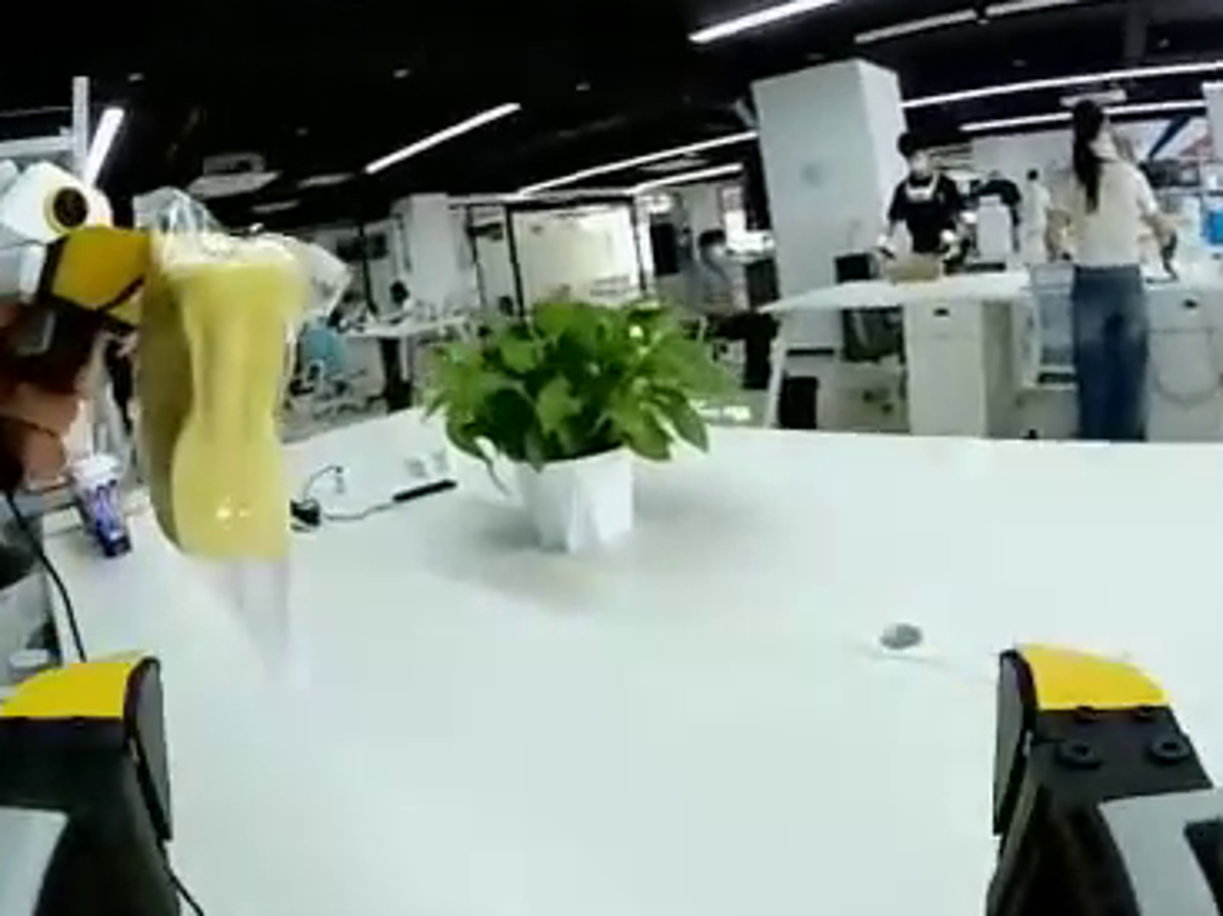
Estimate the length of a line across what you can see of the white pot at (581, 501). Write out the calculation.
True span: about 13.1 cm
Edges: (529, 513), (630, 495)
Span in pixels = sqrt((630 - 529)^2 + (513 - 495)^2) = 103 px
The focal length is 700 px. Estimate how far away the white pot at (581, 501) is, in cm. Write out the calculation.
Distance from the camera = focal length * true span / span in pixels = 700 * 13.1 / 103 = 89.0 cm
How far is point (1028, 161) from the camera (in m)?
5.418
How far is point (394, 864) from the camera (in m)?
0.366
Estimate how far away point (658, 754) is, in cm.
46.3
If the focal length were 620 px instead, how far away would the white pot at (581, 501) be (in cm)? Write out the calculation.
Distance from the camera = focal length * true span / span in pixels = 620 * 13.1 / 103 = 78.9 cm
